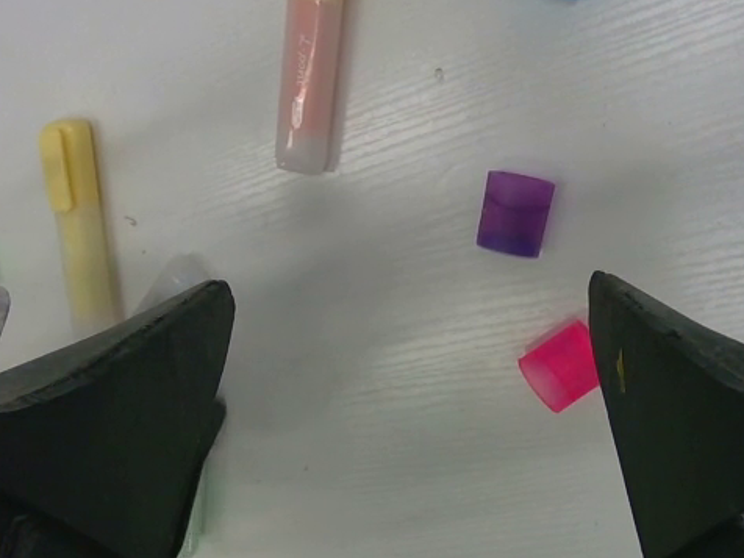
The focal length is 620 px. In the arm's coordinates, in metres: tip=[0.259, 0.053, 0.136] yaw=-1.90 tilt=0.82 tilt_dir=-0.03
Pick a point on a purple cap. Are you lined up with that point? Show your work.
Purple cap: at (518, 200)
Going straight down, the gripper lands at: (493, 235)
Offset right in the image ≈ 0.009 m
Offset up in the image ≈ 0.014 m
Image right, in the arm's axes = (cos(yaw), sin(yaw)) = (cos(-1.90), sin(-1.90)) = (-0.323, -0.946)
Image up, in the arm's axes = (-sin(yaw), cos(yaw)) = (0.946, -0.323)
Move = offset right * image right + offset up * image up = 0.009 * (-0.323, -0.946) + 0.014 * (0.946, -0.323) = (0.010, -0.013) m
Goal = tip + move = (0.259, 0.053) + (0.010, -0.013) = (0.269, 0.040) m
Length of the move = sqrt(0.010^2 + (-0.013)^2) = 0.016 m
Lined up (within 0.02 m)? 0.016 < 0.02, so yes
